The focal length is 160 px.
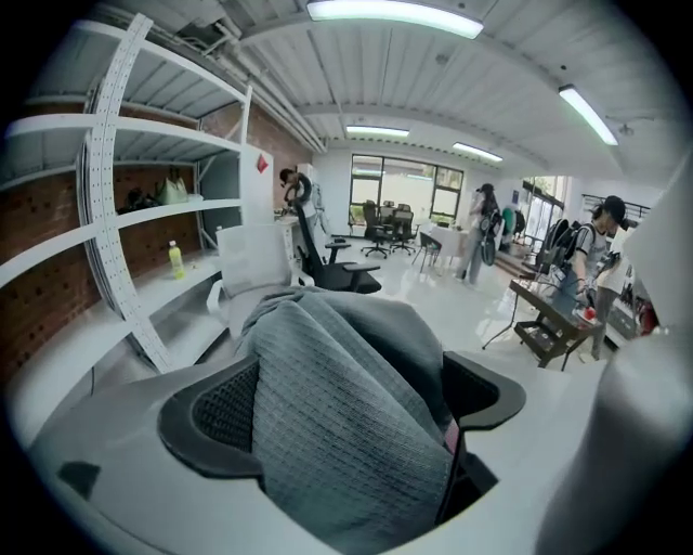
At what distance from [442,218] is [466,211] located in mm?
851

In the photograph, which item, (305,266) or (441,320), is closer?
(305,266)

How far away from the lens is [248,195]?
1.229 metres

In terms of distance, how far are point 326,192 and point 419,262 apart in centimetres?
340.4

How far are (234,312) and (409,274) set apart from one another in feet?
8.406

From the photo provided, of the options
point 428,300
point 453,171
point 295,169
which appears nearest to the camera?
point 428,300

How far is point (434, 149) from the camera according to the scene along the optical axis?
12.082ft

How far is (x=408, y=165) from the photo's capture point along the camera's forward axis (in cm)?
415.5

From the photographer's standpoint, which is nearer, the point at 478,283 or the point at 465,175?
the point at 478,283

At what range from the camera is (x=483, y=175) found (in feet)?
12.498

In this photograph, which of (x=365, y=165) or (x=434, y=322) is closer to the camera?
(x=434, y=322)

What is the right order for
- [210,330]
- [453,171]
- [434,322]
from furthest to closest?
[453,171], [434,322], [210,330]

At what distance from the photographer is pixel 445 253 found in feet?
8.357

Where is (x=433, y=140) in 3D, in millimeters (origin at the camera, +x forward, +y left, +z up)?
(3127, -2142, 3443)

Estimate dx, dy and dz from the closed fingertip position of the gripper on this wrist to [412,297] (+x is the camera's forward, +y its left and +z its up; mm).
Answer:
(1964, -832, -220)

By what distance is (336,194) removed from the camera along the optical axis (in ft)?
15.140

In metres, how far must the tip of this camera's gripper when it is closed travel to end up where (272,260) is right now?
1.172

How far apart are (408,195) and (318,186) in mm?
3372

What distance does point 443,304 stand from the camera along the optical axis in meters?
1.957

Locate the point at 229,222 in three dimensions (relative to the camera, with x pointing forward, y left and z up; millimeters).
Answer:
(1214, 1051, 477)

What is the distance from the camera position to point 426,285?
93.73 inches

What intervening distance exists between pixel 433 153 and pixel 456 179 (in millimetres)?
1093

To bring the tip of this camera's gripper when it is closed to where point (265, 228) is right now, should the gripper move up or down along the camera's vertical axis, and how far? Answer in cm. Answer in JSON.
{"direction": "up", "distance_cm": 40.4}

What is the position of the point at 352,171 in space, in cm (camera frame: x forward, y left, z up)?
(440.4, -11.8, 315.1)

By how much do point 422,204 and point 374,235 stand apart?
103.06 inches

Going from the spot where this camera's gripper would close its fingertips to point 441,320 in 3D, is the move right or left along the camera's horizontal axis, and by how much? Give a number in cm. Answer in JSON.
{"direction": "right", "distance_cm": 104.1}

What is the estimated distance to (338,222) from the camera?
494.1 centimetres
